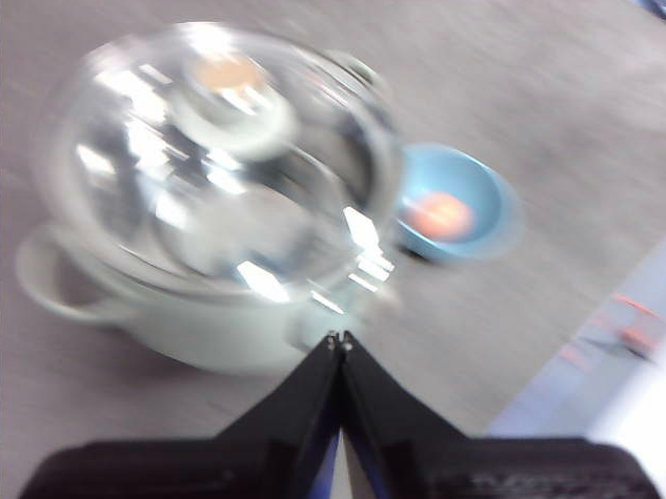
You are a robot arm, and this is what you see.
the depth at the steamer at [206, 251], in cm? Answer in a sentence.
The steamer at [206, 251] appears at a camera distance of 37.5 cm.
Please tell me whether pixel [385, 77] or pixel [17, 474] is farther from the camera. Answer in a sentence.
Between pixel [385, 77] and pixel [17, 474], the object deeper in the scene is pixel [385, 77].
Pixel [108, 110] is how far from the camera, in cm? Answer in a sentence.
The depth at pixel [108, 110] is 36.3 cm.
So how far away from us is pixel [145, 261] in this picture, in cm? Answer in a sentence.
The distance from the camera to pixel [145, 261] is 29.5 cm.
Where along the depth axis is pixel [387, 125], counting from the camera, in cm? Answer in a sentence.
The distance from the camera to pixel [387, 125] comes out to 38.0 cm.
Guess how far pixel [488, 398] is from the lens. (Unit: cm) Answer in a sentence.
The range from the camera to pixel [488, 398] is 40.0 cm.
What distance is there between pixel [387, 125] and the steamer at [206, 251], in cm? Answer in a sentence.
The 3D distance between pixel [387, 125] and the steamer at [206, 251] comes to 17.4 cm.
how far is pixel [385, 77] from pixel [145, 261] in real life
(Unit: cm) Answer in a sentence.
Taking depth into account, pixel [145, 261] and pixel [385, 77] are 42.9 cm apart.
